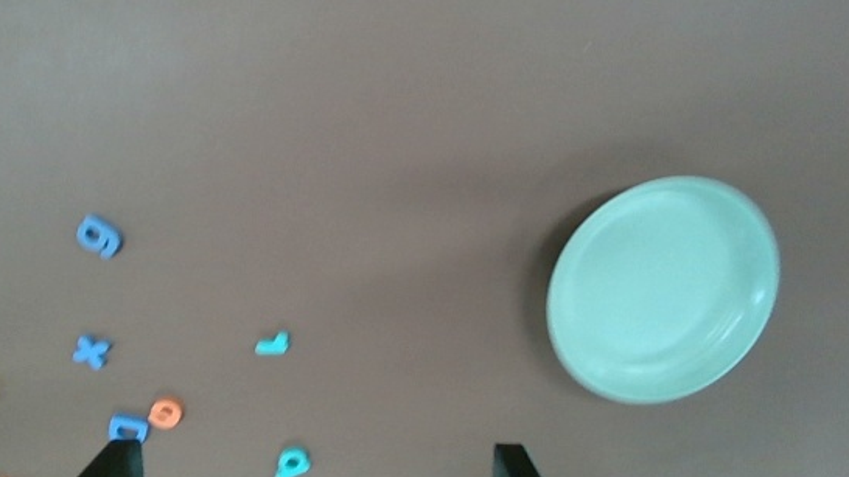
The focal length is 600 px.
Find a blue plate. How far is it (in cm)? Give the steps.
Pixel: (664, 282)
Edge pixels: (575, 377), (750, 202)
Size in the image = √((750 − 575)² + (377 − 202)²) = 247 px
True size ≈ 20.2 cm
Distance = focal length × true size ÷ size in the image = 600 × 20.2 ÷ 247 = 49.1 cm
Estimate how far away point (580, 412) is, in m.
0.551
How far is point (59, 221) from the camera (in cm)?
47.6
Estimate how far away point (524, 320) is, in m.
0.523
